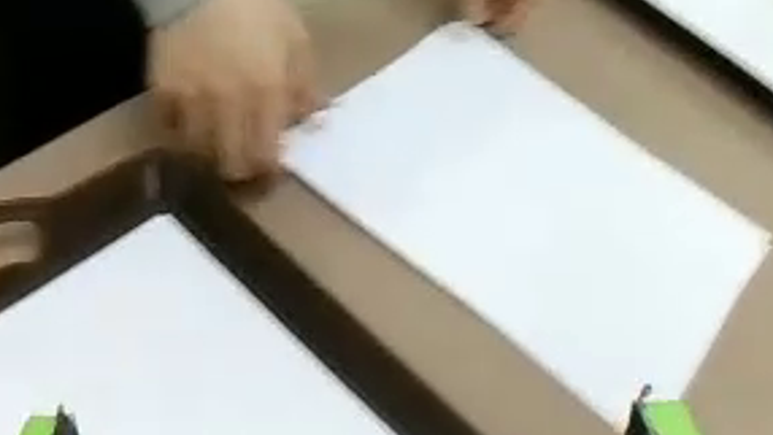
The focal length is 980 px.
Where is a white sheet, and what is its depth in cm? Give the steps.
Location: (582, 247)
Edge pixels: (356, 90), (710, 343)
Apparent size = sqrt((710 - 356)^2 + (343 - 90)^2) = 435 px
Physical size ≈ 30.1 cm
Depth = focal length * physical size / apparent size = 980 * 30.1 / 435 = 67.8 cm
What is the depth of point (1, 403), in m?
0.482
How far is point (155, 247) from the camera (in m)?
0.569
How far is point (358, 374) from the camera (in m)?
0.530
